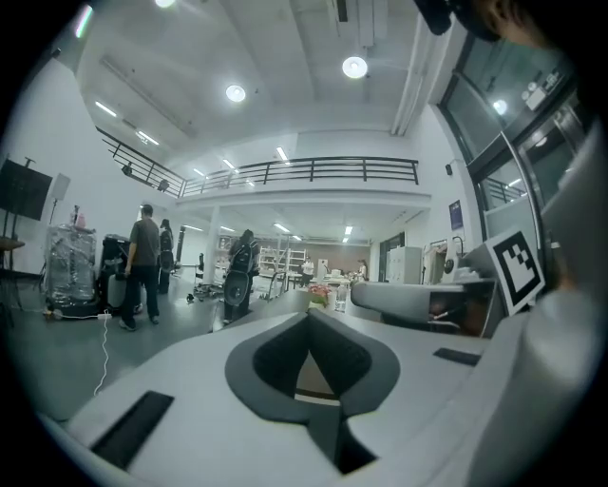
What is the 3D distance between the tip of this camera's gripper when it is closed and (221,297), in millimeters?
3549

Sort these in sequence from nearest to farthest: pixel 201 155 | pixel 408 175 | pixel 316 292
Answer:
pixel 316 292
pixel 408 175
pixel 201 155

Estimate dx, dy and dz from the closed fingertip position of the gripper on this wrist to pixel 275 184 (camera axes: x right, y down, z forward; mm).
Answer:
(-640, -1310, 2867)

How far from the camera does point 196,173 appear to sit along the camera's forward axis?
5516 mm

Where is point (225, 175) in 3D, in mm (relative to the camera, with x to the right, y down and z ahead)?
(-2274, -1922, 3661)

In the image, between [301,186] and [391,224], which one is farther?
[391,224]

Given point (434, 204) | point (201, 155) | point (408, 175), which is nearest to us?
point (434, 204)

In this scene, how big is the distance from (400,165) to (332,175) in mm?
1641

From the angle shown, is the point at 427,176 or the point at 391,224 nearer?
the point at 427,176

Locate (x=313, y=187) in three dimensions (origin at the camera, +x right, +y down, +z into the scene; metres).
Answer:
(0.198, -1.080, 2.775)

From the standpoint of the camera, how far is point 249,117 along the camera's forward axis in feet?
11.020

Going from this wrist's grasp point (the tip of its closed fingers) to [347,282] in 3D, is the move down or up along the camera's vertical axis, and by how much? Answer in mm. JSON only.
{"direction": "down", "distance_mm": 1195}

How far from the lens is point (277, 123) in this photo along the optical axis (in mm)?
3322

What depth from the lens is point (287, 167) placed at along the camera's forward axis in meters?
3.273

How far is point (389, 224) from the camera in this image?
420.1 cm

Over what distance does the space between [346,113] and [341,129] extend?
0.445 metres

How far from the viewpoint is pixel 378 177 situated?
2.777 metres

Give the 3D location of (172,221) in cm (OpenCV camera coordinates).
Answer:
(-499.1, -78.0, 430.8)

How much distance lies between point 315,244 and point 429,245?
15.437ft

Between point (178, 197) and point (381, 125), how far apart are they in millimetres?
6635

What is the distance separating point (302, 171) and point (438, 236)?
3132 millimetres

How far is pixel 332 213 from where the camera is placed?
3.608 metres

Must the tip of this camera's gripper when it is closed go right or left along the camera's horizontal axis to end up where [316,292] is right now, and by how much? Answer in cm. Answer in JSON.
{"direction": "right", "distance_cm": 6.8}

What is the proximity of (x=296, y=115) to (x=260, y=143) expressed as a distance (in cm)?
165.2

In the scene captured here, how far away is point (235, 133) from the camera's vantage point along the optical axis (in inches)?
142.11

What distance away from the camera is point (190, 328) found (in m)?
1.425
